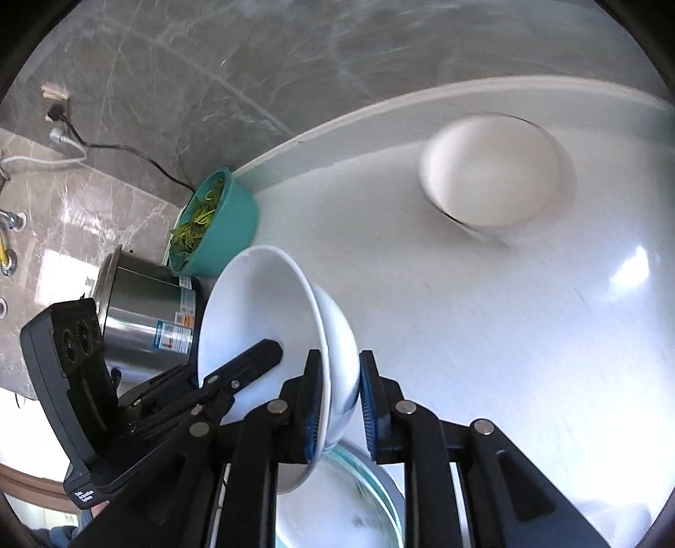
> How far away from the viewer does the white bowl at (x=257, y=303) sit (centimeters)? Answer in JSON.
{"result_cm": 15.7}
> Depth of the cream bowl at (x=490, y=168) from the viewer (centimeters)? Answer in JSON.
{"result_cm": 19.4}
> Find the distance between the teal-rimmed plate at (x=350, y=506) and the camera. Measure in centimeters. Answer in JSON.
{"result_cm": 18.8}
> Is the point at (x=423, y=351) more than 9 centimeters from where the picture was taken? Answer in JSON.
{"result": true}
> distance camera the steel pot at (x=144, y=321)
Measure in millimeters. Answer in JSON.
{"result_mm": 317}
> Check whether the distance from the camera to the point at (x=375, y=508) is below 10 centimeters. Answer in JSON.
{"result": false}
